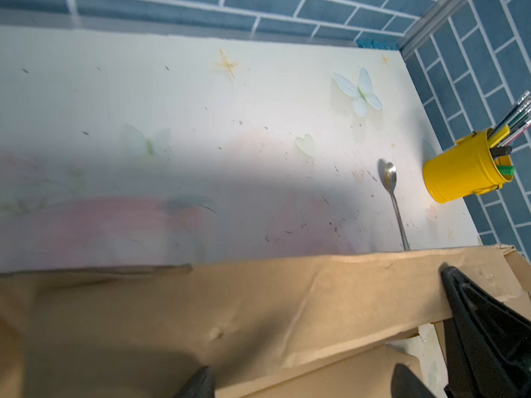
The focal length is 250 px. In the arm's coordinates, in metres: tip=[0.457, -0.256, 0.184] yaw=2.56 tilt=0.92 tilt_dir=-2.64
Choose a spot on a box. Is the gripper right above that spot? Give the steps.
Box: pixel (122, 330)
Spot straight below the gripper: (274, 369)
Offset right in the image ≈ -0.058 m
Offset up in the image ≈ 0.016 m
Image right, in the arm's axes = (cos(yaw), sin(yaw)) = (cos(2.56), sin(2.56)) = (-0.836, 0.549)
Image up, in the arm's axes = (-sin(yaw), cos(yaw)) = (-0.549, -0.836)
Move = offset right × image right + offset up × image up = -0.058 × (-0.836, 0.549) + 0.016 × (-0.549, -0.836) = (0.040, -0.045) m
New position = tip + move = (0.457, -0.256) + (0.040, -0.045) = (0.497, -0.301) m
Distance to move = √(0.040² + (-0.045)²) = 0.060 m
Lined up (within 0.02 m)? 0.060 ≥ 0.02, so no
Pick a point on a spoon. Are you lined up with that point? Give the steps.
Spoon: pixel (390, 170)
Spot straight below the gripper: (274, 369)
Offset right in the image ≈ 0.280 m
Offset up in the image ≈ 0.246 m
Image right, in the arm's axes = (cos(yaw), sin(yaw)) = (cos(2.56), sin(2.56)) = (-0.836, 0.549)
Image up, in the arm's axes = (-sin(yaw), cos(yaw)) = (-0.549, -0.836)
Move = offset right × image right + offset up × image up = 0.280 × (-0.836, 0.549) + 0.246 × (-0.549, -0.836) = (-0.369, -0.052) m
New position = tip + move = (0.457, -0.256) + (-0.369, -0.052) = (0.088, -0.308) m
Distance to move = √((-0.369)² + (-0.052)²) = 0.373 m
Lined up (within 0.02 m)? 0.373 ≥ 0.02, so no
